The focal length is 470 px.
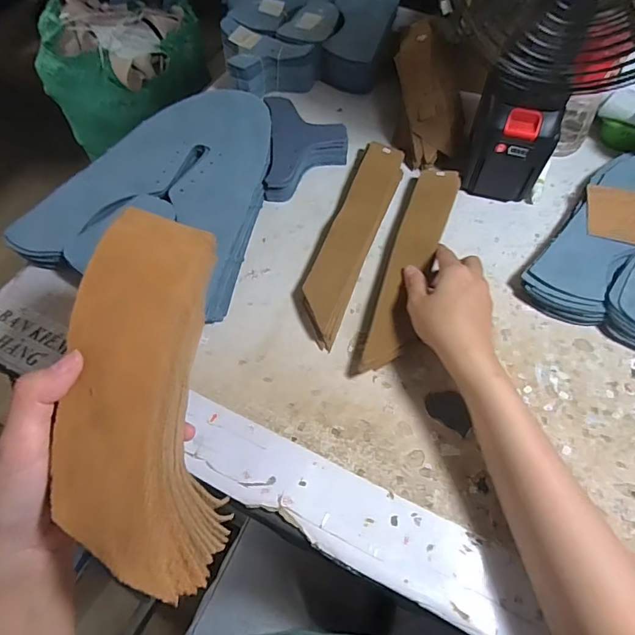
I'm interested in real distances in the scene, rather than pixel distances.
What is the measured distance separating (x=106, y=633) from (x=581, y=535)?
1.090 m

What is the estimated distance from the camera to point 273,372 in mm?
408

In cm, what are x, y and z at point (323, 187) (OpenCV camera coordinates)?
(0.7, -14.6, 52.4)

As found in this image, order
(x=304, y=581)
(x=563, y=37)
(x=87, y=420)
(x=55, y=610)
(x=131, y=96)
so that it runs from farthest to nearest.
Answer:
(x=131, y=96)
(x=304, y=581)
(x=563, y=37)
(x=55, y=610)
(x=87, y=420)

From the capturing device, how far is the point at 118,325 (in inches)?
9.10

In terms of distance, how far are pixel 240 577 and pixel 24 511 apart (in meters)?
0.353

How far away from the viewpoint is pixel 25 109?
1972 mm

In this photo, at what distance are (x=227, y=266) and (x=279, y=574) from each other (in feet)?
1.071

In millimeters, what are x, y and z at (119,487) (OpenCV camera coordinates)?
(-89, 77, 210)

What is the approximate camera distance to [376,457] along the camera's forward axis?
1.219 ft

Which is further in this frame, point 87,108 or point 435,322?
point 87,108

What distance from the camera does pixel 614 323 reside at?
1.359ft

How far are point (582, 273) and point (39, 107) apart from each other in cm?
226.6

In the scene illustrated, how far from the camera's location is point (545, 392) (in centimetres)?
40.1

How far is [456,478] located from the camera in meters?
0.364

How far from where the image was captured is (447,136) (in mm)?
501

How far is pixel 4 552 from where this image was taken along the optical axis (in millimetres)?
226

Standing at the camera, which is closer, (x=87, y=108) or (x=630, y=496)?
(x=630, y=496)

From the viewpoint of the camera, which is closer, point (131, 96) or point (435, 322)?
point (435, 322)

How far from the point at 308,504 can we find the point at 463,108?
44.3cm

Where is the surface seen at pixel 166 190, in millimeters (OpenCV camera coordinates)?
(-156, -131, 482)

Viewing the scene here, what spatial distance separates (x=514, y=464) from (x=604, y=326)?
0.662 feet

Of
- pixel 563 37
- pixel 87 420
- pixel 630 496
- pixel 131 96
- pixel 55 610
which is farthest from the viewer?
pixel 131 96
